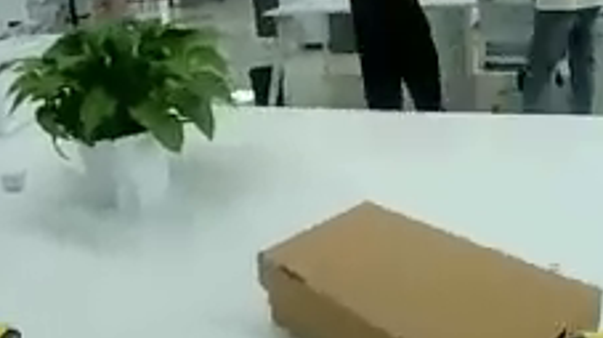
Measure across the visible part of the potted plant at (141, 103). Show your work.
Actual span ≈ 25.7 cm
Opposite edges: (73, 30), (182, 147)
Span in the image = sqrt((182 - 73)^2 + (147 - 30)^2) = 160 px
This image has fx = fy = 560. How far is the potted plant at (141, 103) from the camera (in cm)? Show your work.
Distance = focal length * actual span / span in the image = 560 * 25.7 / 160 = 90.0 cm
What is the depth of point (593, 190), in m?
0.738
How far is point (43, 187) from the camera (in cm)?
102.7
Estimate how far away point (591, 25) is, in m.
2.571
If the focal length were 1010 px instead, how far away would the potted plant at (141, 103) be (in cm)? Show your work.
Distance = focal length * actual span / span in the image = 1010 * 25.7 / 160 = 162.2 cm
